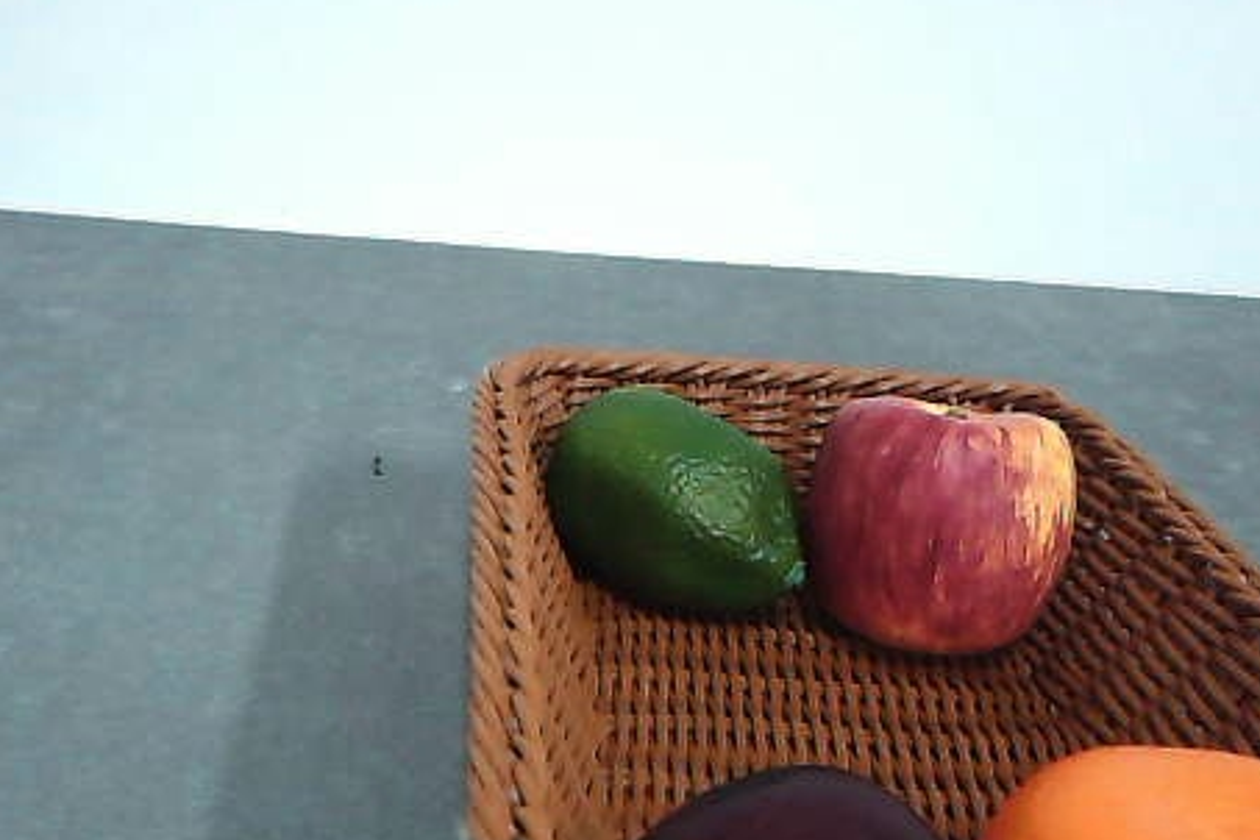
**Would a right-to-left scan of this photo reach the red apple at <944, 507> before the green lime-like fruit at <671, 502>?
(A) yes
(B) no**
A

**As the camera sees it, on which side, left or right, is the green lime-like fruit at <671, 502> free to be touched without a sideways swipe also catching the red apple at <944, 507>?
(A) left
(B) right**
A

